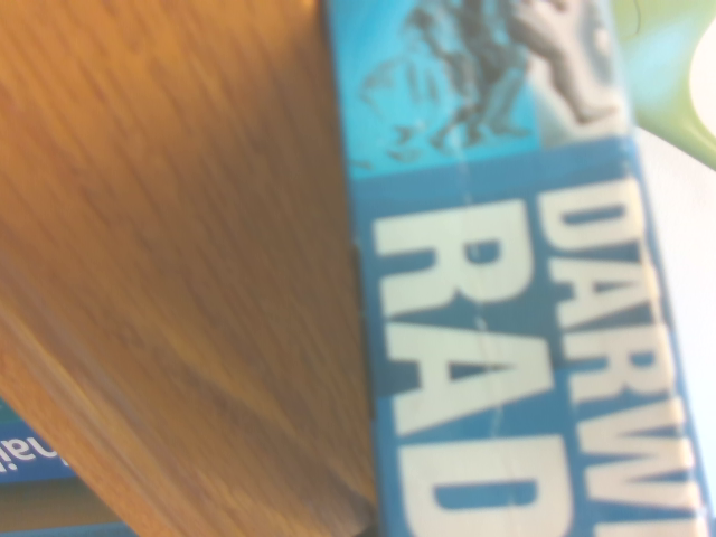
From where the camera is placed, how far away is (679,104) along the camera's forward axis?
398 millimetres

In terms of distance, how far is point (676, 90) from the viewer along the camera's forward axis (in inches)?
15.40

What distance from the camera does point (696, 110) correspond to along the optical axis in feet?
1.316
